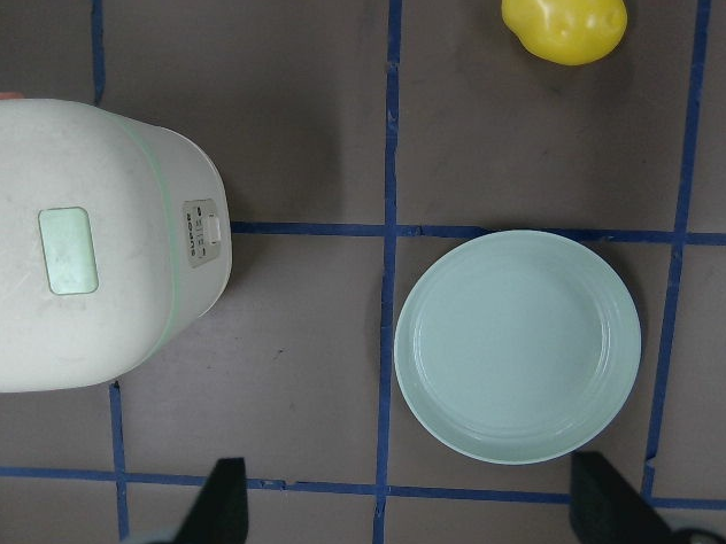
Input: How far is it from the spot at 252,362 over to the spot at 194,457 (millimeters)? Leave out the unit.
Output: 111
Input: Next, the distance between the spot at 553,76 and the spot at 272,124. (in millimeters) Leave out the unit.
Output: 231
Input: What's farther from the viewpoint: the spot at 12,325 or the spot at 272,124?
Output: spot at 272,124
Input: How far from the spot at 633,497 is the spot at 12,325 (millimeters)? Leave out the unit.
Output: 300
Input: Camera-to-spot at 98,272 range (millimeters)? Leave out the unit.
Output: 281
